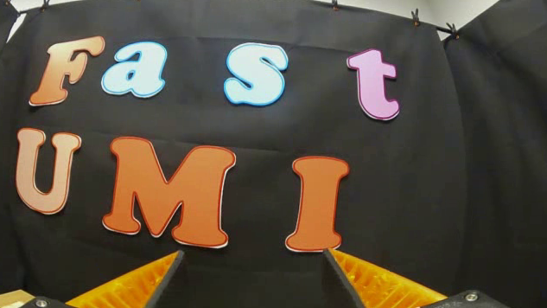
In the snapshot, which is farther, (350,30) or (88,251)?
(350,30)

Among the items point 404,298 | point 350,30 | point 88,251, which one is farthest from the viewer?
point 350,30

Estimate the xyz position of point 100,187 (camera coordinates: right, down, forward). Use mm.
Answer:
(-466, 113, 643)

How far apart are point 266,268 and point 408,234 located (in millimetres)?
417

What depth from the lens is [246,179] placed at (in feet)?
2.283

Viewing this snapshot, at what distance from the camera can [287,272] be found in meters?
0.665

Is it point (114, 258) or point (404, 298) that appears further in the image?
point (114, 258)

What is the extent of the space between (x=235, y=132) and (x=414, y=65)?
0.673 metres

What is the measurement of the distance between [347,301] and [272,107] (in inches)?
27.03

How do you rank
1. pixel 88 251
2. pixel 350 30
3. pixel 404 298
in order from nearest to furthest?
pixel 404 298, pixel 88 251, pixel 350 30

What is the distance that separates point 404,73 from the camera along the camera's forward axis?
0.827 m

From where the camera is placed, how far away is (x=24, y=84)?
651 mm

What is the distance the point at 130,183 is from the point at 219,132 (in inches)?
11.18

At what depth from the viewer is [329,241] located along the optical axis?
68.5 cm

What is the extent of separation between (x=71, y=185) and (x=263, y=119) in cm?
59.4

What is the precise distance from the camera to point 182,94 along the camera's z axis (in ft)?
2.430

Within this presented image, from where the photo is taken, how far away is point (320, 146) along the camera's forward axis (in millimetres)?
736

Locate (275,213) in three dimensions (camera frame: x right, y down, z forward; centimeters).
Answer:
(0.6, 17.1, 68.9)

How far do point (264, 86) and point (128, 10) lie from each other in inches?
24.93

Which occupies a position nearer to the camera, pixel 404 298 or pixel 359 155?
pixel 404 298

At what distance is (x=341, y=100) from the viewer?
0.771 meters

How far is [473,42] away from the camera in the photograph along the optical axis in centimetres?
73.4

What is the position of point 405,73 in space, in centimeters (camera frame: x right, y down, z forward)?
(45.6, -30.0, 82.7)
